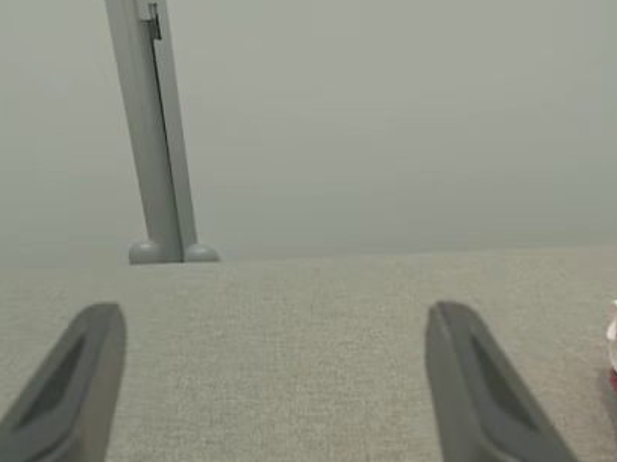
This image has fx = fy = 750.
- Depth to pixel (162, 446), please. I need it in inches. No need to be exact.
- 13 inches.
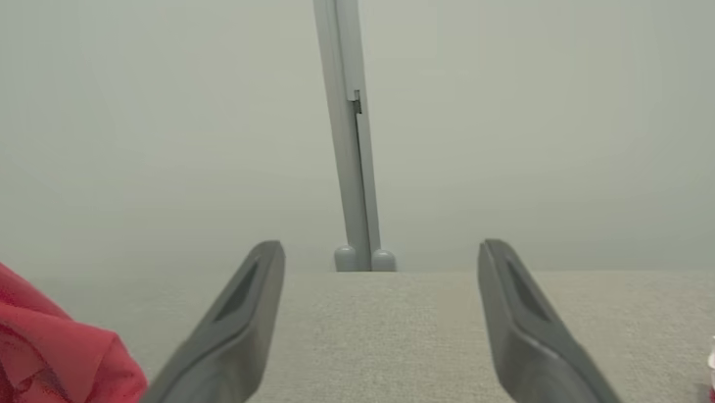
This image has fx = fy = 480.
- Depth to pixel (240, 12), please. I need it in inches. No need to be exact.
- 28 inches.
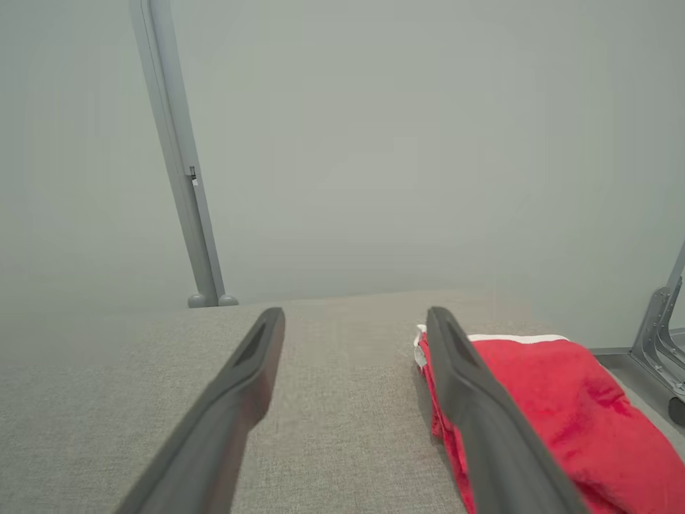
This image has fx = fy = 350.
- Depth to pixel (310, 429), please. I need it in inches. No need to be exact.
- 10 inches.
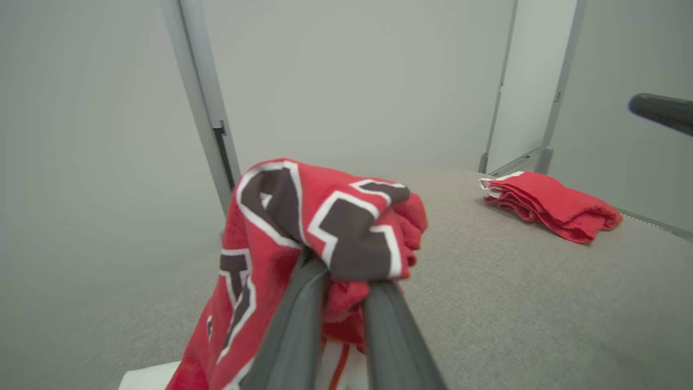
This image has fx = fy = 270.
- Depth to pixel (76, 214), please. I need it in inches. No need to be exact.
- 20 inches.
